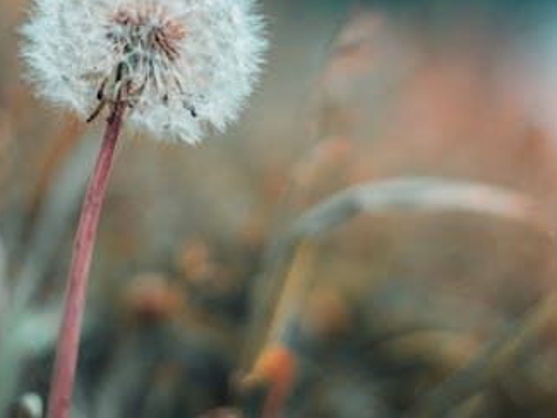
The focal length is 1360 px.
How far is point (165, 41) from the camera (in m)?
0.255
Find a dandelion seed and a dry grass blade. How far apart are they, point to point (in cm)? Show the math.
Dandelion seed: pixel (146, 38), depth ≈ 25.1 cm
Dry grass blade: pixel (372, 204), depth ≈ 30.2 cm
Offset in the image plane ≈ 6.0 cm
Depth offset = 30.2 - 25.1 = 5.1 cm
Total distance = sqrt(offset in the image plane^2 + depth offset^2) = sqrt(6.0^2 + 5.1^2) = 7.9 cm
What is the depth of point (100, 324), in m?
0.371
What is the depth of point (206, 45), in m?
0.259
